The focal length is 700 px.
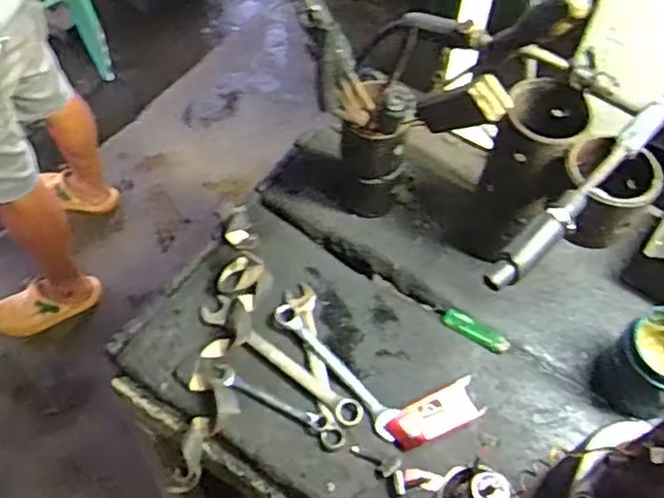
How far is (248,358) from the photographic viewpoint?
81.9cm

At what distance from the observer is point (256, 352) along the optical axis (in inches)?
32.28

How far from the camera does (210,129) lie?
2253mm

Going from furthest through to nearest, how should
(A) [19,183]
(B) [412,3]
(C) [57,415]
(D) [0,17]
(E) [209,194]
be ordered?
(B) [412,3]
(E) [209,194]
(C) [57,415]
(A) [19,183]
(D) [0,17]

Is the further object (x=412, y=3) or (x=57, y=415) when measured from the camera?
(x=412, y=3)

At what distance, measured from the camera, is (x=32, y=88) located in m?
1.464

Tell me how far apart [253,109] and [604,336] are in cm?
169.2

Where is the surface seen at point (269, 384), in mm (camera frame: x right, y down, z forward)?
(-73, 157, 809)

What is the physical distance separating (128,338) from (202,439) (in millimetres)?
153

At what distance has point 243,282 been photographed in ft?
2.825

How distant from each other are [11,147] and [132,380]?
798mm

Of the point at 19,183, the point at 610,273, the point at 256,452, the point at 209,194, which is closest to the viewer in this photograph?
the point at 256,452

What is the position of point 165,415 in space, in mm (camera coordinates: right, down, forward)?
(-192, 192, 800)

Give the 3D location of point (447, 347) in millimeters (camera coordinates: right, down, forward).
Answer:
(139, 118, 838)

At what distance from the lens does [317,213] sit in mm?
940

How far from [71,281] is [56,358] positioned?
0.670 feet

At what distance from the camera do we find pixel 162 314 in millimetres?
845

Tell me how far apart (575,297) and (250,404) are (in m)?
0.421

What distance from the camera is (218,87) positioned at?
241.3 centimetres

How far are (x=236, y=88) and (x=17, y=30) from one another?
1166mm

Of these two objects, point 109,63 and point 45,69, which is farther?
point 109,63

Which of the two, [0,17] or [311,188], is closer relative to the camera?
[311,188]

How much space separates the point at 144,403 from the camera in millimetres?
809
